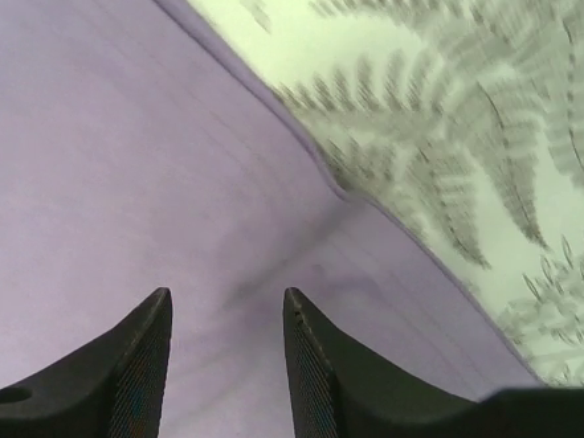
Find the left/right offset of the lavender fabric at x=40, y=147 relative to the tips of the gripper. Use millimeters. left: 68
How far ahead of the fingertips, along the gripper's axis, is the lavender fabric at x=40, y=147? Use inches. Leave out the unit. 2.5
